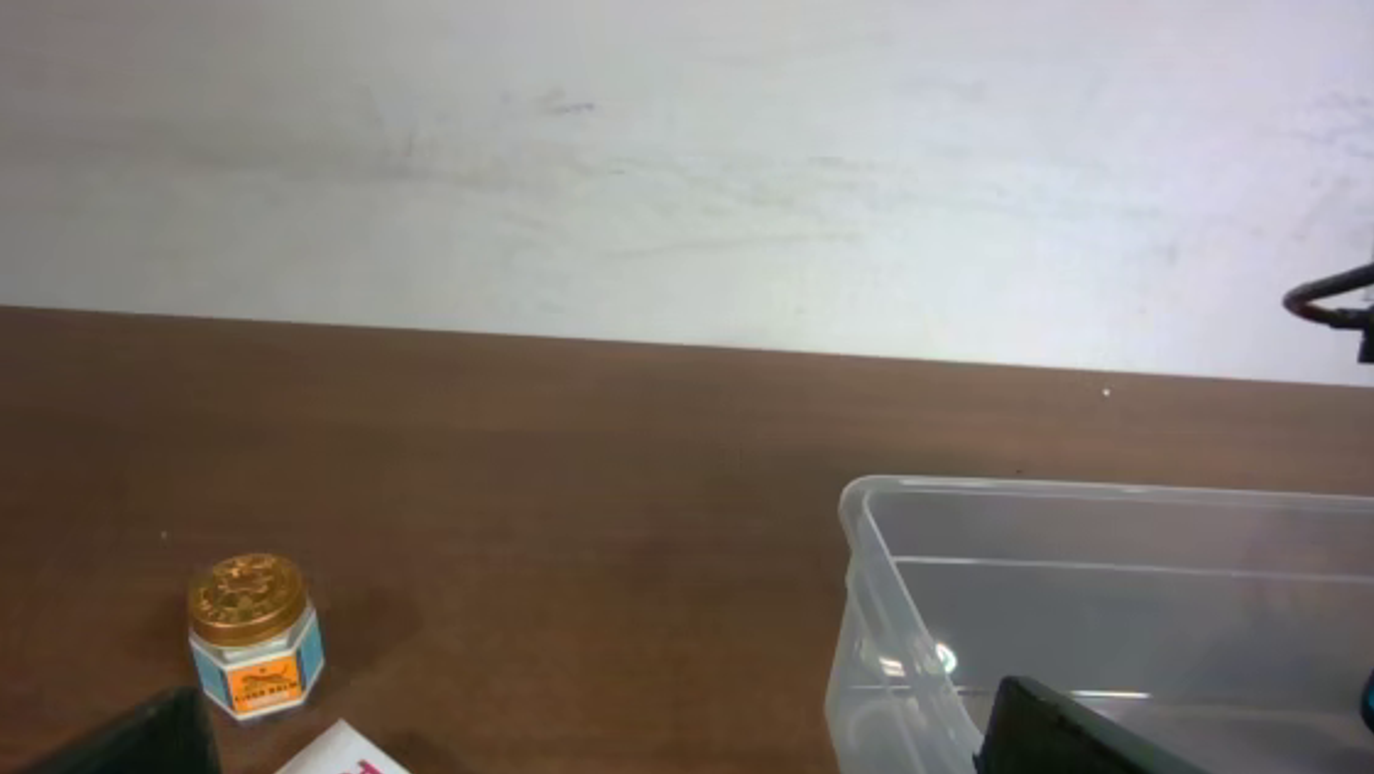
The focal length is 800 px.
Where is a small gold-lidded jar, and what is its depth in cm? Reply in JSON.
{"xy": [248, 603], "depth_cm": 27.5}
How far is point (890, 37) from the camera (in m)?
0.53
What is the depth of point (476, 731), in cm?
29.6
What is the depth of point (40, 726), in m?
0.28
